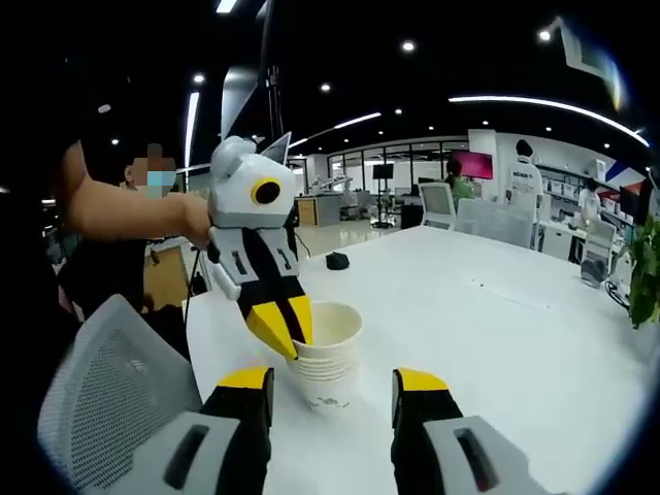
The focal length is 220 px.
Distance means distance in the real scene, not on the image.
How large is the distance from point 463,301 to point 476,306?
0.110 ft

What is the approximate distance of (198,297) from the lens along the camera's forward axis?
1.651 ft

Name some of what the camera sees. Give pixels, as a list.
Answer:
- white round table [536,320]

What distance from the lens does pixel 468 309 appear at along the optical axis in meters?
0.370

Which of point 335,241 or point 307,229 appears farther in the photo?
point 307,229

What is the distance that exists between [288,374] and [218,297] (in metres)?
0.329

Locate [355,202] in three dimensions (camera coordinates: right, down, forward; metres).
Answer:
(0.586, -1.498, 5.079)

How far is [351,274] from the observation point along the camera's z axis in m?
0.582

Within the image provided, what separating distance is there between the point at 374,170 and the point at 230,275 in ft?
15.615

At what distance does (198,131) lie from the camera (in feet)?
10.863

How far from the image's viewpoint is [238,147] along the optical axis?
0.160 metres

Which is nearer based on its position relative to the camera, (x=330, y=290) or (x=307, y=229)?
(x=330, y=290)

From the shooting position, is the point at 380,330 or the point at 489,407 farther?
the point at 380,330

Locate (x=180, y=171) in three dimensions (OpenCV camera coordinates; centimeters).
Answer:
(-406.3, -252.9, 447.6)

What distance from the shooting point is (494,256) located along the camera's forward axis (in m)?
0.641

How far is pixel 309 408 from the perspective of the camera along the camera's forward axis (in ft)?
0.701

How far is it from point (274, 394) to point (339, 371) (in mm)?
131

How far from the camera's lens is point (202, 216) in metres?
0.206
